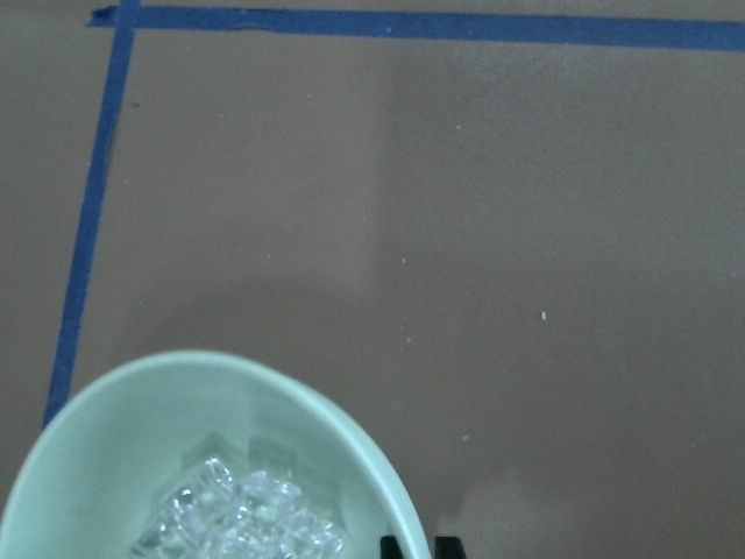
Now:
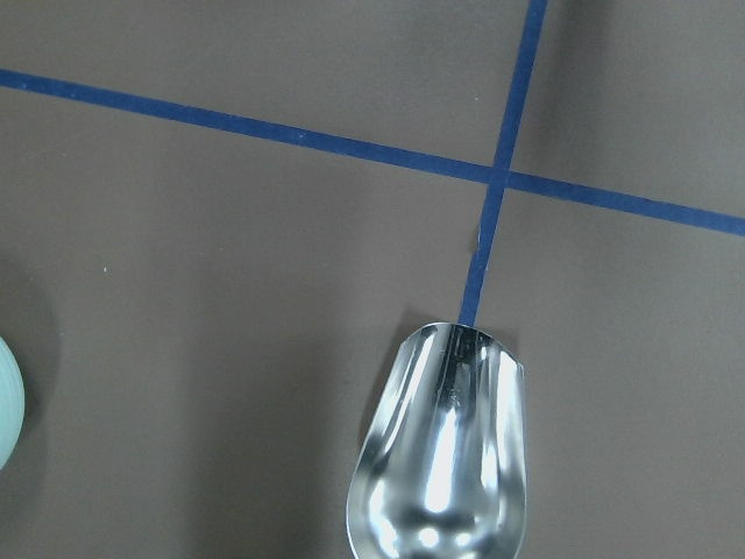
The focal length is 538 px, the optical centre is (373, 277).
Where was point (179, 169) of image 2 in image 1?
[676, 127]
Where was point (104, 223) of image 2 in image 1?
[539, 233]
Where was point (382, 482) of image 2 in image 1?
out of view
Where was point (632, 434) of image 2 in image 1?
out of view
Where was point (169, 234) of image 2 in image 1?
[666, 243]
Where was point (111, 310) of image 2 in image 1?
[561, 389]
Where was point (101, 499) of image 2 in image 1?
out of view
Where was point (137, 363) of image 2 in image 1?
[621, 490]
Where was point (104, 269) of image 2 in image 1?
[544, 315]
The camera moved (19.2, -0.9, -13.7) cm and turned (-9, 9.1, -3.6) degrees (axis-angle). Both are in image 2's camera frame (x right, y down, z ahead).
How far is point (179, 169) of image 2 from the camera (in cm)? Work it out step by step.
Same point in image 1: (676, 127)
Lens distortion: small
With the camera's turn undone = (676, 127) rotated by (9, -9.1, 3.6) degrees = (595, 63)
Disparity in x = 595 − 179 = 416 px
Pixels from centre = 595 − 373 = 222 px
Depth = (focal length × move right − pixels from centre × move ahead) ÷ disparity = (538 × 19.2 − 222 × (-13.7)) ÷ 416 = (10329.6 − (-3041.4)) ÷ 416 = 13371 ÷ 416 = 32.1 cm
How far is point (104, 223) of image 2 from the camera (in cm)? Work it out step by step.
Same point in image 1: (539, 233)
Lens distortion: small
With the camera's turn undone = (539, 233) rotated by (9, -9.1, 3.6) degrees = (457, 157)
Disparity in x = 457 − 104 = 353 px
Pixels from centre = 457 − 373 = 84 px
Depth = (focal length × move right − pixels from centre × move ahead) ÷ disparity = (538 × 19.2 − 84 × (-13.7)) ÷ 353 = (10329.6 − (-1150.8)) ÷ 353 = 11480.4 ÷ 353 = 32.5 cm
